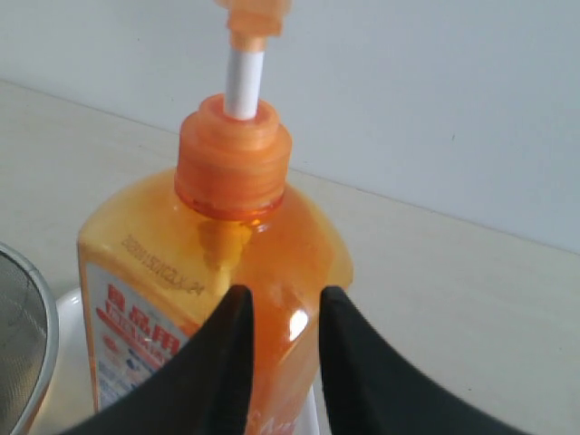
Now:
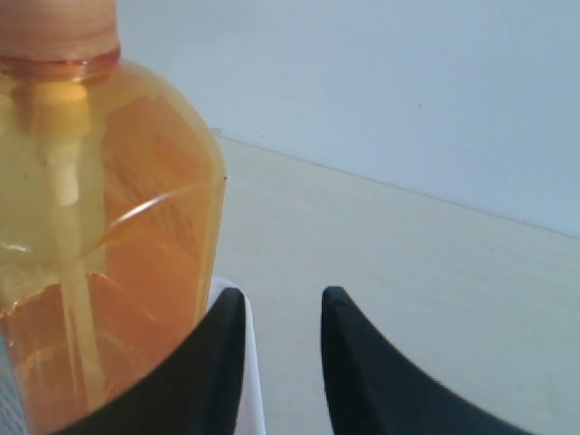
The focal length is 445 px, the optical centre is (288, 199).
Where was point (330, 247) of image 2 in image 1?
[369, 269]
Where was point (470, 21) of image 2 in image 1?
[499, 69]
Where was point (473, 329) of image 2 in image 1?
[500, 348]
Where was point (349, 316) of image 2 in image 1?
on the gripper
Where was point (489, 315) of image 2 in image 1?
[516, 336]
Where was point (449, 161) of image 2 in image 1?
[479, 192]
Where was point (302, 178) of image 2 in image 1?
[342, 204]
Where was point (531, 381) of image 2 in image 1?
[553, 397]
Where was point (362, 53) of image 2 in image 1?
[399, 96]
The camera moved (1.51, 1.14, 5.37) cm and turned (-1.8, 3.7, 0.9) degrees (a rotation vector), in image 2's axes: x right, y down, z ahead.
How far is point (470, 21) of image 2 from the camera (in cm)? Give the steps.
In image 1: (499, 69)
Lens distortion: small
Corrected for the turn = (499, 69) rotated by (1.8, -3.7, -0.9) degrees = (465, 54)
Disparity in y = 54 - 21 = 33 px
Pixels from centre = 54 - 199 = -145 px
Depth = (focal length * move down - pixels from centre * move ahead) / disparity = (445 * 1.14 - (-145) * 5.37) / 33 = (507.3 - (-778.65)) / 33 = 1285.95 / 33 = 39.0 cm
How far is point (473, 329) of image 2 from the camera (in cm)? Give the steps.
In image 1: (500, 348)
Lens distortion: small
Corrected for the turn = (500, 348) rotated by (1.8, -3.7, -0.9) degrees = (466, 326)
Disparity in x = 466 - 473 = -7 px, too small to triangulate
Depth by eye: about 36.4 cm
